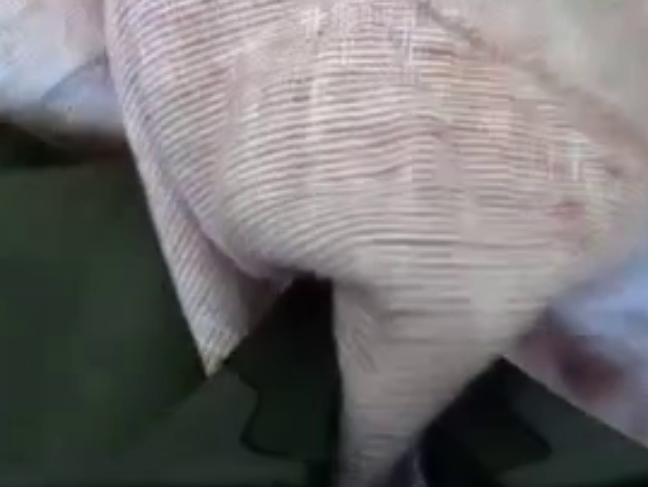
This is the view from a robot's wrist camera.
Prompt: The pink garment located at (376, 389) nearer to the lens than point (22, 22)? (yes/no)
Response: yes

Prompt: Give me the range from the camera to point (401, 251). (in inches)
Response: 3 inches

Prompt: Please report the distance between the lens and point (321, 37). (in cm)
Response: 8 centimetres

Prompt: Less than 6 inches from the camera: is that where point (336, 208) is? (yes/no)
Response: yes

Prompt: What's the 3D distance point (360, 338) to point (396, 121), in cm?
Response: 2 centimetres

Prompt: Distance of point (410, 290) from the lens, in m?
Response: 0.08 metres

